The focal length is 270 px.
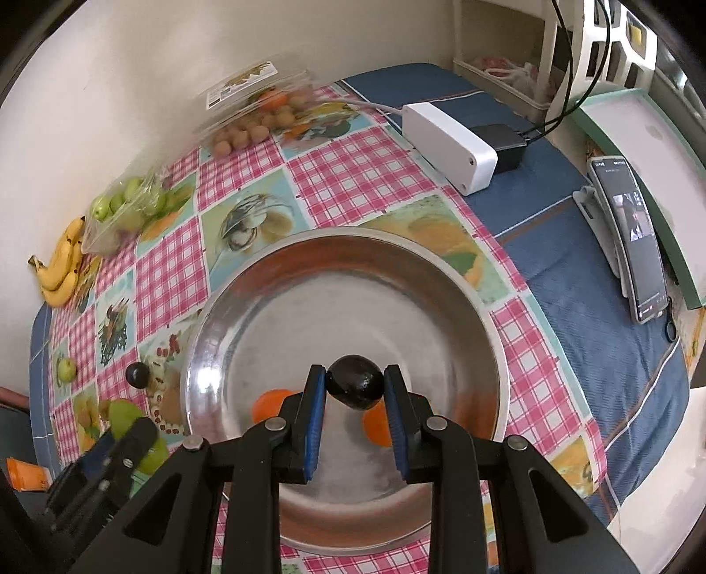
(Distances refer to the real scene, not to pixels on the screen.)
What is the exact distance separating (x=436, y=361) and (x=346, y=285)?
89mm

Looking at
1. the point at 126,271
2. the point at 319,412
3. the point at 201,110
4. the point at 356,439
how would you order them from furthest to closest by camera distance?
the point at 201,110 → the point at 126,271 → the point at 356,439 → the point at 319,412

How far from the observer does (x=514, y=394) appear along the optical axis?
0.161 meters

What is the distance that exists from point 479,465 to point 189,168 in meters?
0.482

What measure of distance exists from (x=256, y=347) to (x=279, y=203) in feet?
0.483

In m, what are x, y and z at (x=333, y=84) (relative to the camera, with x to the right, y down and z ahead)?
(-0.031, -0.369, 0.347)

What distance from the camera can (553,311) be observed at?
17.4cm

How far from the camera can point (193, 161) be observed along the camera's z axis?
0.342 m

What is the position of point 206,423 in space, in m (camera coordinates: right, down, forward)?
(-0.114, 0.094, 0.175)

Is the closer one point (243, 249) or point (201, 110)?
point (243, 249)

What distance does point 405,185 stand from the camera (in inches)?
9.43

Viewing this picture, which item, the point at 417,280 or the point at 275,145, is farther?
the point at 275,145

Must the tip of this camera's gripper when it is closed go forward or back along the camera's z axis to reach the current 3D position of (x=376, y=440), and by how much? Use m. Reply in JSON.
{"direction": "forward", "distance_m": 0.019}

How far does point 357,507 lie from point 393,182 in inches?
11.03

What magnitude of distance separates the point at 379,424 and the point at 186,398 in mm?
147

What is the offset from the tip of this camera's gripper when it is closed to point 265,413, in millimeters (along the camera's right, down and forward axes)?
(-57, 35, 29)

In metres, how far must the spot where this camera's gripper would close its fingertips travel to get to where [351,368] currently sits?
0.018

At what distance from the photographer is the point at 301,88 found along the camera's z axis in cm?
25.3

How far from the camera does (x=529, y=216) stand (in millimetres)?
206

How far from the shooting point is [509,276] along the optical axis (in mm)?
191

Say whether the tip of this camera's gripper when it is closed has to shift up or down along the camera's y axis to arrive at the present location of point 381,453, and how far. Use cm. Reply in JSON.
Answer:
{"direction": "down", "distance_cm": 6.8}

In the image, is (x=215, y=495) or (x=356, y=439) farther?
(x=356, y=439)

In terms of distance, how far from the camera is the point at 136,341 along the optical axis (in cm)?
23.9

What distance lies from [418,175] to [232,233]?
199mm

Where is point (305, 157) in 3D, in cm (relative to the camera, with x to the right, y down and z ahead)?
(-5.4, -16.7, 27.5)

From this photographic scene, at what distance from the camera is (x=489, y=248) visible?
0.202 meters

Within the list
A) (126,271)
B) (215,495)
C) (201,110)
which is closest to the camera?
(215,495)
